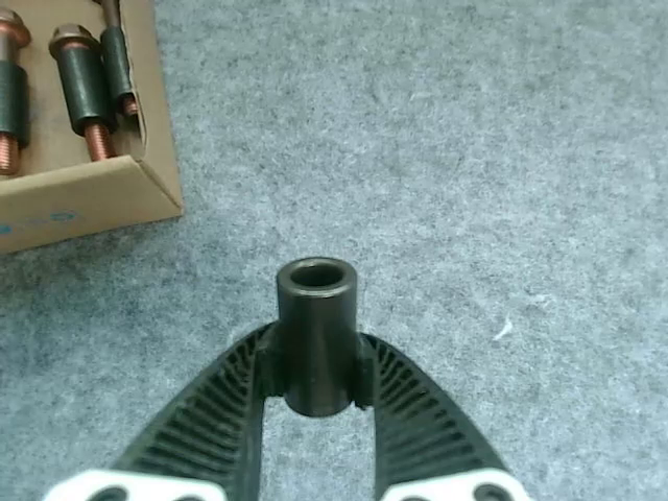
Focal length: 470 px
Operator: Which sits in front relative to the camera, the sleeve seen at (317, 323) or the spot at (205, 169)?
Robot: The sleeve seen at (317, 323).
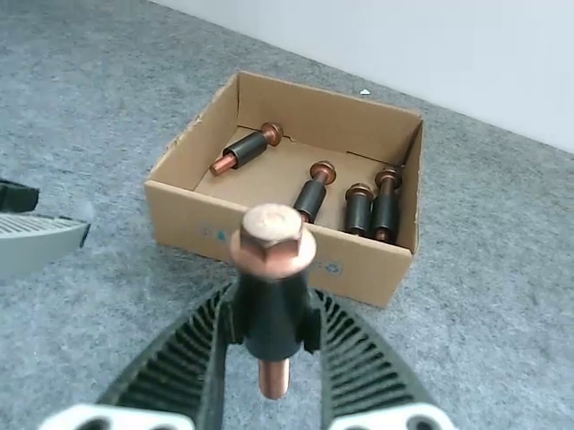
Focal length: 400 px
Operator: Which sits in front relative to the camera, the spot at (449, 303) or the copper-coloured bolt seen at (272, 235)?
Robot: The copper-coloured bolt seen at (272, 235).
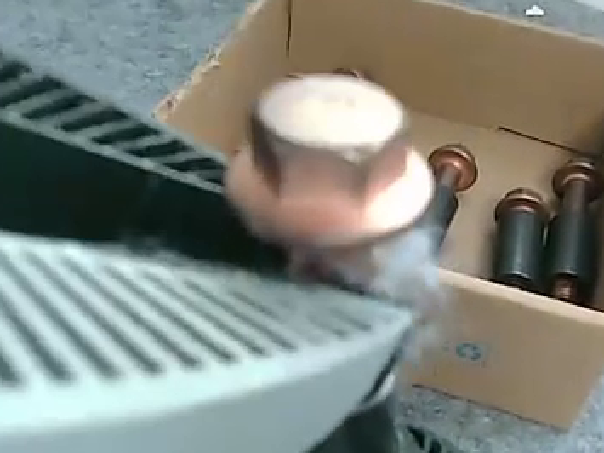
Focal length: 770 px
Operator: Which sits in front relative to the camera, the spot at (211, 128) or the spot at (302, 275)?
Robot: The spot at (302, 275).
